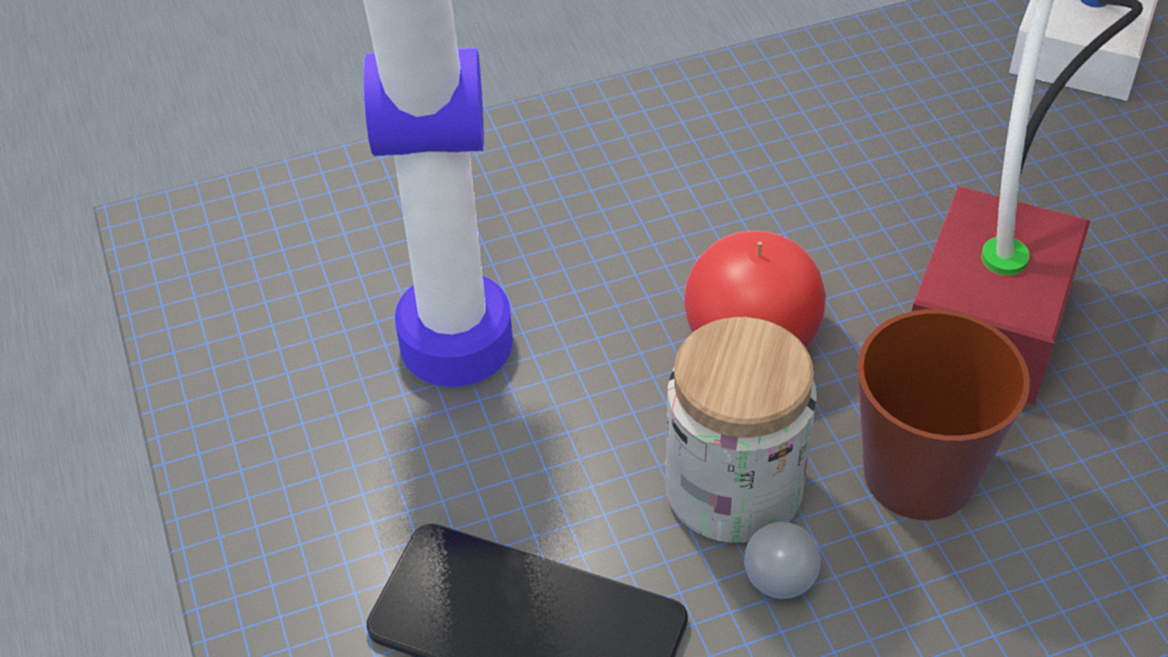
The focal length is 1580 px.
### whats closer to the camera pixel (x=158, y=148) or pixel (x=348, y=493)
pixel (x=348, y=493)

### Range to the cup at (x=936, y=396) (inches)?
34.7

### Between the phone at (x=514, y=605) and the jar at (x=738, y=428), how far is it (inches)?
6.1

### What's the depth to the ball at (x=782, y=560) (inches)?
31.9

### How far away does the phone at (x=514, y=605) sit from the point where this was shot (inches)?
32.6

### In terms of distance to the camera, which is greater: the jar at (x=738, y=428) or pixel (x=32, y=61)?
pixel (x=32, y=61)

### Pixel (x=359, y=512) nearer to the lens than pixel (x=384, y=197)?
Yes

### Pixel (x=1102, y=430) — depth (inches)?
35.6

